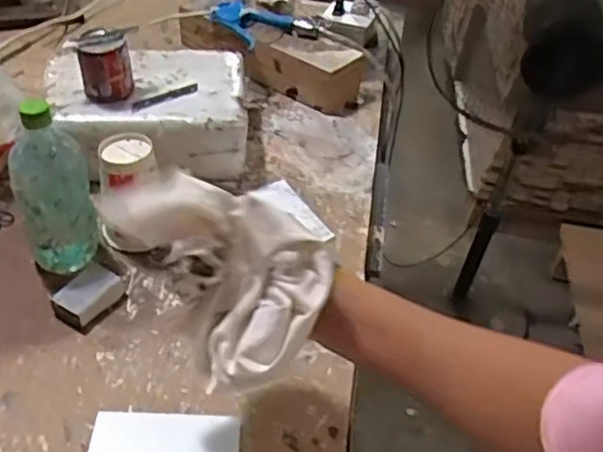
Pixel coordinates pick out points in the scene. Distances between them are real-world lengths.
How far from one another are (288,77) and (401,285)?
2.840 feet

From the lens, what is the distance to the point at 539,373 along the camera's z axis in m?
0.49

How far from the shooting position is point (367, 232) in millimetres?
840

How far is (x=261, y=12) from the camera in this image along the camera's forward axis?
3.633ft

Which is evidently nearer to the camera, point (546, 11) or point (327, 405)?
point (327, 405)

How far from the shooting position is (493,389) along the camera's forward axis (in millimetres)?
500

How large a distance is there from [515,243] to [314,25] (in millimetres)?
1094

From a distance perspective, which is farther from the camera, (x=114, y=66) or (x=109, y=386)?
(x=114, y=66)

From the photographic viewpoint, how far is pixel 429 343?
20.11 inches

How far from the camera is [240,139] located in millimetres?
865

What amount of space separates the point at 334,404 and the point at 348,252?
21.3 cm

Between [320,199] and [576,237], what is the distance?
1.29 m

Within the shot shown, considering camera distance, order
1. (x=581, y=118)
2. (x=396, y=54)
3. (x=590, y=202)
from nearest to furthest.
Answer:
(x=396, y=54) → (x=581, y=118) → (x=590, y=202)

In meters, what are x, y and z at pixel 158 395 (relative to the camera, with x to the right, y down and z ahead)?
(-0.141, 0.167, 0.652)

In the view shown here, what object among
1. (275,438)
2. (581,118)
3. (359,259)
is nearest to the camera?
(275,438)

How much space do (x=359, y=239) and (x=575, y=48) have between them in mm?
582

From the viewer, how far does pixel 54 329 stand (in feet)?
2.31

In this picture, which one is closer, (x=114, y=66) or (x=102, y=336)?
(x=102, y=336)

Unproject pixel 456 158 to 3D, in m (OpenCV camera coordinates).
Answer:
(0.492, -0.216, 2.253)

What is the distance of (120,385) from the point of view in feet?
2.15

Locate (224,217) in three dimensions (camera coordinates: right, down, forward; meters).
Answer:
(-0.061, -0.007, 0.529)

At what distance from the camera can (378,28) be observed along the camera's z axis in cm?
121.6

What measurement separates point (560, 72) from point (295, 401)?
0.80 metres
